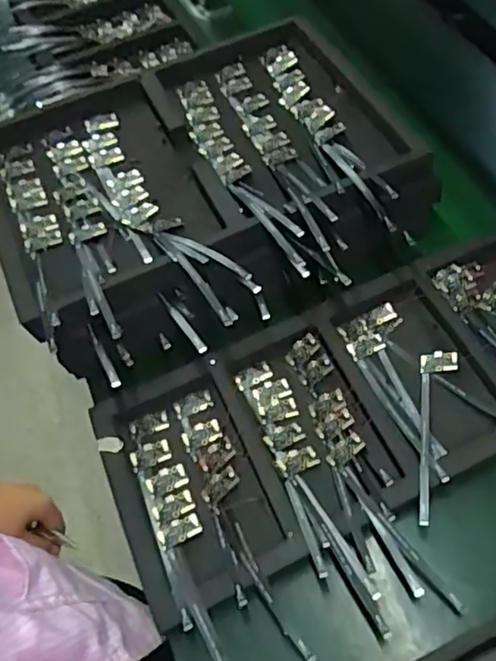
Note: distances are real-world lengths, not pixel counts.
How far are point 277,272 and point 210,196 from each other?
106 mm

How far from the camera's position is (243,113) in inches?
28.30

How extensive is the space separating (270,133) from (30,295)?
31.3 centimetres

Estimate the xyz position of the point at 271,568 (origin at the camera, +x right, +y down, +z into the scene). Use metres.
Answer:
(0.021, 0.197, 0.490)

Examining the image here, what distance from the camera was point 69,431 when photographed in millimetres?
1538

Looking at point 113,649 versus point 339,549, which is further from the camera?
point 339,549

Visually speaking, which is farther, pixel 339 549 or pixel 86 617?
pixel 339 549

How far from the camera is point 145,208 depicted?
0.662 meters

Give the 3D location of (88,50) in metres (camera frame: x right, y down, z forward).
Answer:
(-0.212, -0.380, 0.869)

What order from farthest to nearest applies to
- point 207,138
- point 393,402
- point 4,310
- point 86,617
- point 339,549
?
point 4,310, point 207,138, point 393,402, point 339,549, point 86,617

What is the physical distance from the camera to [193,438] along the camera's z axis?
58.4cm

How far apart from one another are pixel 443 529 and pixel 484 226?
353mm

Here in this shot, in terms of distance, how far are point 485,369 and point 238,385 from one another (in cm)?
24.7

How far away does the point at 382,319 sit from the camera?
0.622 meters

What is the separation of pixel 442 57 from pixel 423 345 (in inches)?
32.81

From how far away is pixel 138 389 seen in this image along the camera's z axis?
607 mm

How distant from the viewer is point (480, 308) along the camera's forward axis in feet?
2.016

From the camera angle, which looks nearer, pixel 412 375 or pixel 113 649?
pixel 113 649

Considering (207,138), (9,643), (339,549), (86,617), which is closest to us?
(9,643)

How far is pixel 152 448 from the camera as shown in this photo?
58.8cm

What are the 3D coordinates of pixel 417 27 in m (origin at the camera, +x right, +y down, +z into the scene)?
(0.341, -0.602, 1.180)

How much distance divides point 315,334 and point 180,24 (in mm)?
526

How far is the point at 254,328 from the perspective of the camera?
629mm
